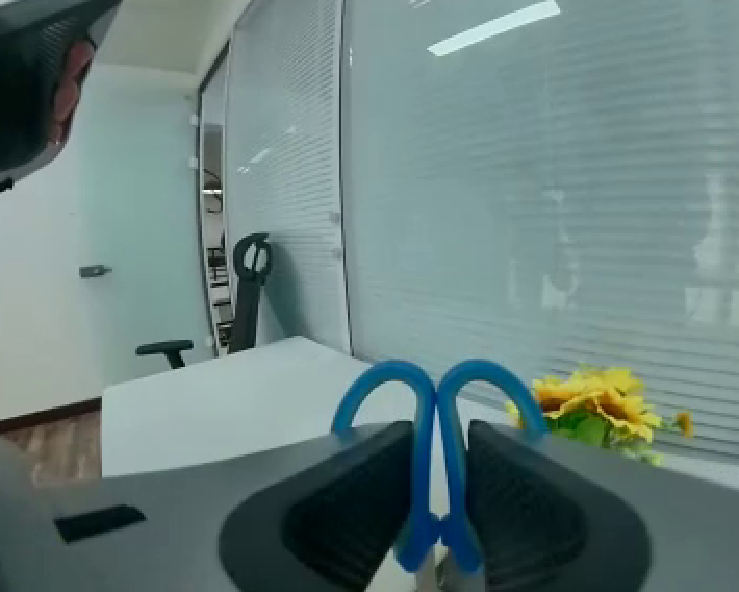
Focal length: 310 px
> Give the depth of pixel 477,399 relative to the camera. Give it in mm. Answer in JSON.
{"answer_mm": 583}
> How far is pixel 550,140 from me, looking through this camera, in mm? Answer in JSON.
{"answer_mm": 396}
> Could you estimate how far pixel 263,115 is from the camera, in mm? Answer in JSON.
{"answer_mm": 1116}
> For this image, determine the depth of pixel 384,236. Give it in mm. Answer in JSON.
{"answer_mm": 717}
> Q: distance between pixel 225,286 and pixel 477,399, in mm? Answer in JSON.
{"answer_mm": 2372}
